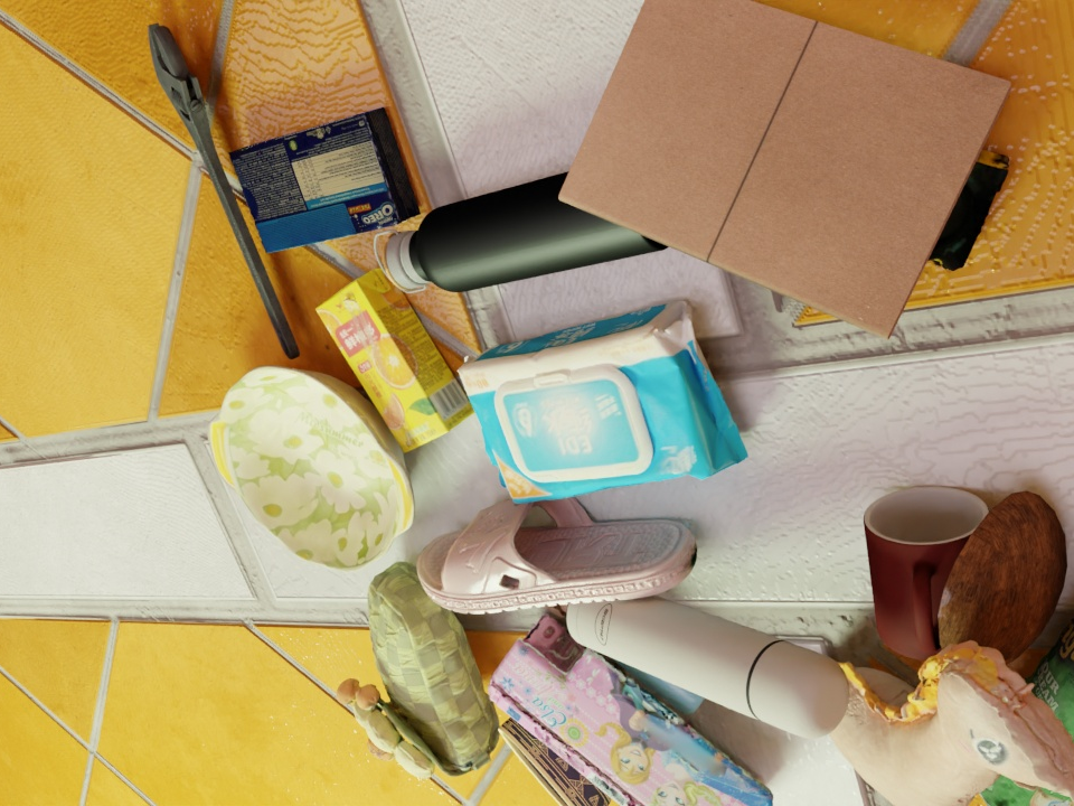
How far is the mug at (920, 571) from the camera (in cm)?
62.1
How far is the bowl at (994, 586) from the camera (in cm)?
59.1
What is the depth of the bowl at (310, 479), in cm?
87.1
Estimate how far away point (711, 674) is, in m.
0.661
